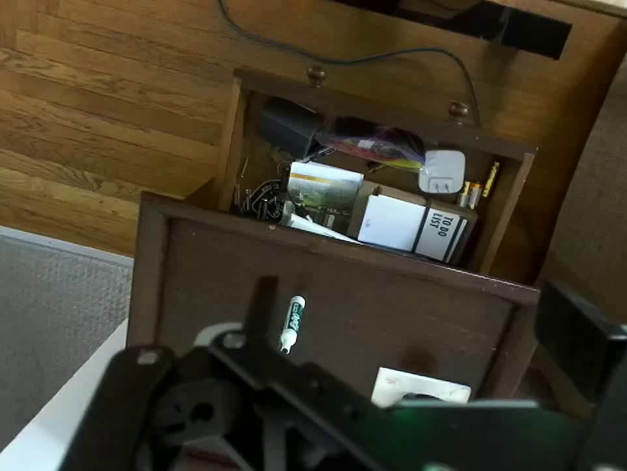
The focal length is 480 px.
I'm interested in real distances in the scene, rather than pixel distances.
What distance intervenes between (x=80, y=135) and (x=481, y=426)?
1.397 m

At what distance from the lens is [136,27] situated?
3.860 feet

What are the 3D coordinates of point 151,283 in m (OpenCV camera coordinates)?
(-0.206, 0.061, 0.613)

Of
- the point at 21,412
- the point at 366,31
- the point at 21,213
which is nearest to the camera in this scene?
the point at 366,31

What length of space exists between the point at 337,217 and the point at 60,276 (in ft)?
3.578

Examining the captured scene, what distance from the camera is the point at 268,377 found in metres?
0.095

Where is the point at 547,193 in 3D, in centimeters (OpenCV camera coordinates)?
(60.4, -10.7, 123.4)

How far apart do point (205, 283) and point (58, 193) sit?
946 millimetres

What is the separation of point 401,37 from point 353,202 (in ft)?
2.105

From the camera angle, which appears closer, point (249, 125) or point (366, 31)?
point (249, 125)

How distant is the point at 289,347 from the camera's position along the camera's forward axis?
2.064 ft

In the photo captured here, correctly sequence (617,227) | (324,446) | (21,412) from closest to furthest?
(324,446) < (617,227) < (21,412)

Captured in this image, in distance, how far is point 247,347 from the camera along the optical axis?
0.113 metres

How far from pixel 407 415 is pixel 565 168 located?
129.3 centimetres

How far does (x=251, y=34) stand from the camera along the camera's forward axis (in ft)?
3.788

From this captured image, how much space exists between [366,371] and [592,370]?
1.759 feet

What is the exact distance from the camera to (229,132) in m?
0.596

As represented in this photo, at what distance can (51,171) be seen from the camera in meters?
1.332

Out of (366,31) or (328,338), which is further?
(366,31)

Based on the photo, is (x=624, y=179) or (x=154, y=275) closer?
(x=154, y=275)

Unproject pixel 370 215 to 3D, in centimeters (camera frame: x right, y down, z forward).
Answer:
(7.6, -2.7, 64.1)

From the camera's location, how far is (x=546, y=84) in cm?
113.4

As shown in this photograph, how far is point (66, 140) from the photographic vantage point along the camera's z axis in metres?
1.296
